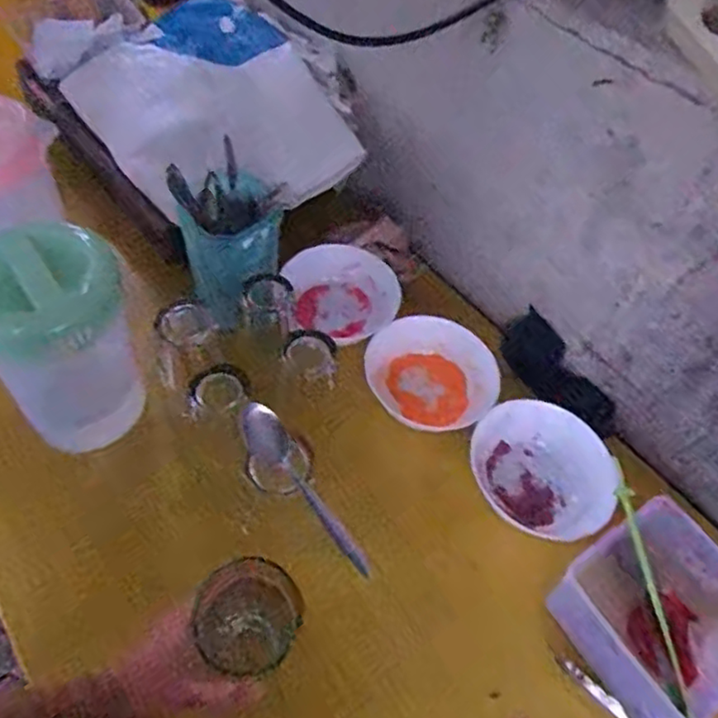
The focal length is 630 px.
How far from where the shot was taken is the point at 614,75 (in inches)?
20.14

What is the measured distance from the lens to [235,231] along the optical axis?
0.646 meters

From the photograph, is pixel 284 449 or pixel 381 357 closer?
pixel 284 449

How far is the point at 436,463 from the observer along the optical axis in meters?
0.701

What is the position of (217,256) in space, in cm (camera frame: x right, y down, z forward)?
(-14.5, -10.6, 64.0)

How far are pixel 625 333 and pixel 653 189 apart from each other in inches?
6.57

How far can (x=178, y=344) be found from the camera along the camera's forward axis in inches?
25.01

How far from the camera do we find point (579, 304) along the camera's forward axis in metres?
0.686

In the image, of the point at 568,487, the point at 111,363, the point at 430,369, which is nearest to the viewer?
the point at 111,363

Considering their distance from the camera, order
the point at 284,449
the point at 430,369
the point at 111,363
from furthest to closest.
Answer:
the point at 430,369, the point at 111,363, the point at 284,449

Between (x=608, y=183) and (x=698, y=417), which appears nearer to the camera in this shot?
(x=608, y=183)

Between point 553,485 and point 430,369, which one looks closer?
point 553,485

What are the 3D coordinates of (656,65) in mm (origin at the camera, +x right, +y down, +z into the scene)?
(234, -231, 484)

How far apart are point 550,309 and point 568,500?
0.203m

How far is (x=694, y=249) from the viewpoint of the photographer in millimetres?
550

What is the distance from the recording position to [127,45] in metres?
0.793

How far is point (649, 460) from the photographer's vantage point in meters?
0.717

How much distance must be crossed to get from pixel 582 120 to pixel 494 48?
11.1 cm

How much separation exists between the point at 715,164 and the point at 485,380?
311mm

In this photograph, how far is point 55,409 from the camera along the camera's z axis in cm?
60.1

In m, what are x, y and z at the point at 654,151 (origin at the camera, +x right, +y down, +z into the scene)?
(0.249, -0.175, 0.525)

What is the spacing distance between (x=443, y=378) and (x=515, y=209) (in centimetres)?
20.8

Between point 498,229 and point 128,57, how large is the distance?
20.74 inches
